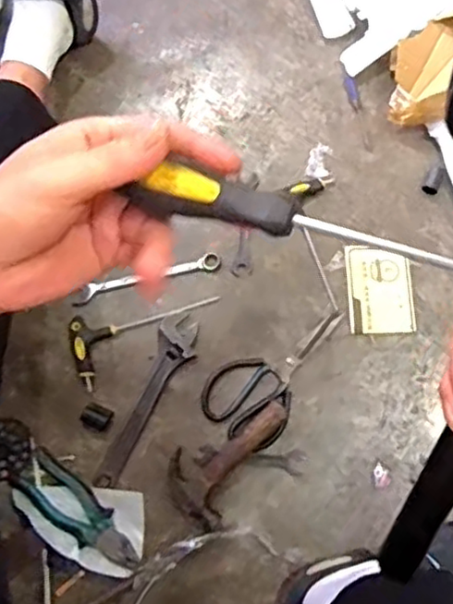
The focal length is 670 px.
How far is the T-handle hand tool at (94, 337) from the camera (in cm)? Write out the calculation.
Edge pixels: (87, 392), (218, 297)
Physical size across the line of sight: about 22.0 cm
Size in pixels = sqrt((218 - 87)^2 + (392 - 297)^2) = 162 px
Distance = focal length * physical size / size in pixels = 670 * 22.0 / 162 = 91.0 cm
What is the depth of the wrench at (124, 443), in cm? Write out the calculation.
Edge pixels: (187, 315), (111, 488)
Physical size across the line of sight: about 25.2 cm
Size in pixels = sqrt((187 - 111)^2 + (488 - 315)^2) = 189 px
Distance = focal length * physical size / size in pixels = 670 * 25.2 / 189 = 89.3 cm
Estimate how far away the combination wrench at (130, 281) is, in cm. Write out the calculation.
Edge pixels: (78, 297), (222, 262)
Physical size across the line of sight: about 20.8 cm
Size in pixels = sqrt((222 - 78)^2 + (297 - 262)^2) = 148 px
Distance = focal length * physical size / size in pixels = 670 * 20.8 / 148 = 94.2 cm
